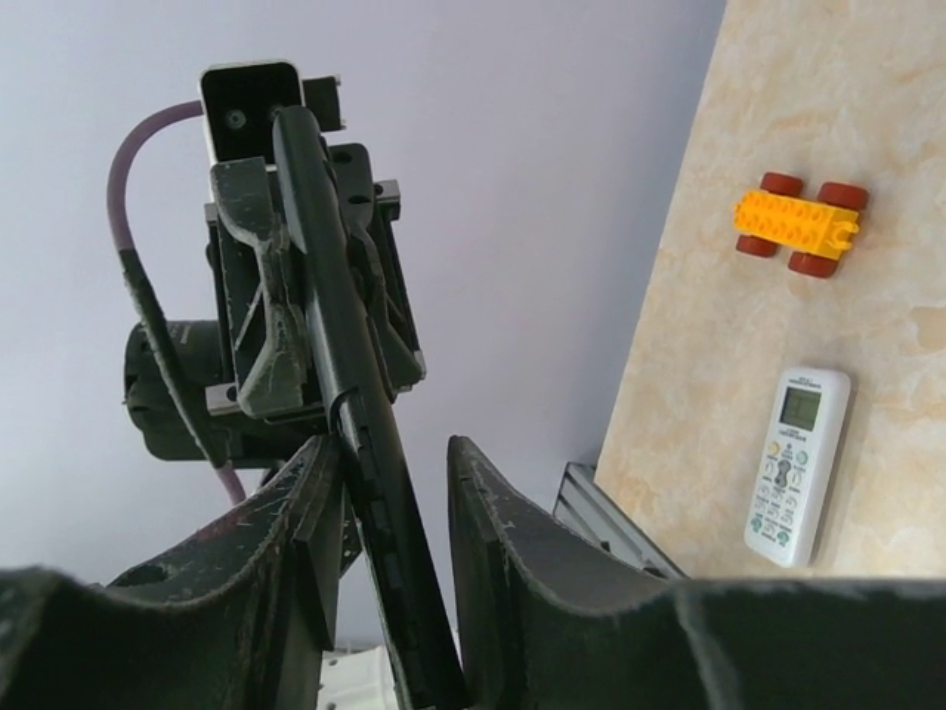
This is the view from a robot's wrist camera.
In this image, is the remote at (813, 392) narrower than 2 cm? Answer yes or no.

No

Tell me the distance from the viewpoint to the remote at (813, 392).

40.9 cm

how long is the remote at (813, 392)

12.9 cm

